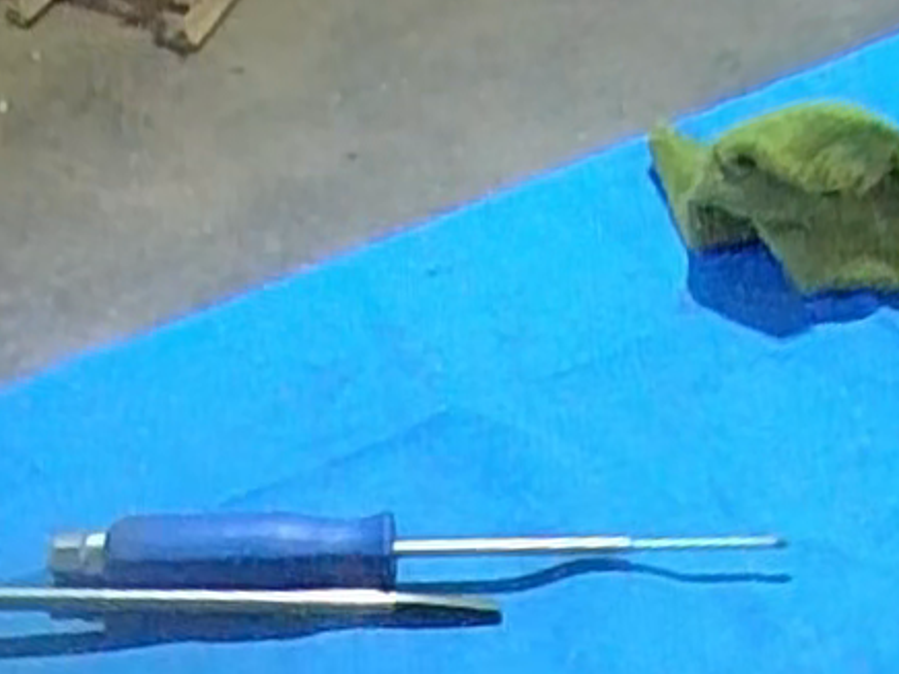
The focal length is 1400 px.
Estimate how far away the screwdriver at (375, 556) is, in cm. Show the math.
Opposite edges: (49, 547), (775, 547)
True span parallel to the image plane: about 19.4 cm
Span in pixels = 775 - 49 = 726 px
Distance = focal length * true span / span in pixels = 1400 * 19.4 / 726 = 37.4 cm
